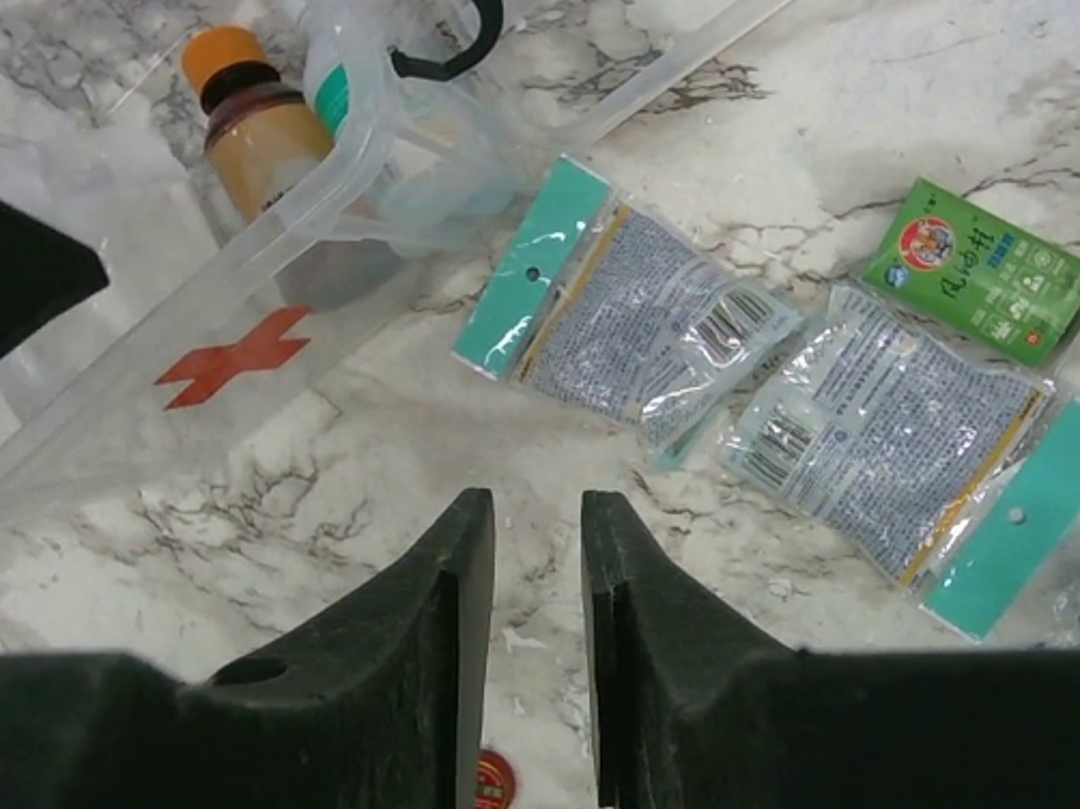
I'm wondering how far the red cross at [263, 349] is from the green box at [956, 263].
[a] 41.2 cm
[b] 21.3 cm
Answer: b
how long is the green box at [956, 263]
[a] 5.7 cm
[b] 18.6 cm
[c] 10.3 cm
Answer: a
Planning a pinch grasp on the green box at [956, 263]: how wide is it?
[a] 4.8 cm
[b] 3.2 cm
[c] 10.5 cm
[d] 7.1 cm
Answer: b
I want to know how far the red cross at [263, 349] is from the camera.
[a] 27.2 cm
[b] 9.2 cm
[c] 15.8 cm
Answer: a
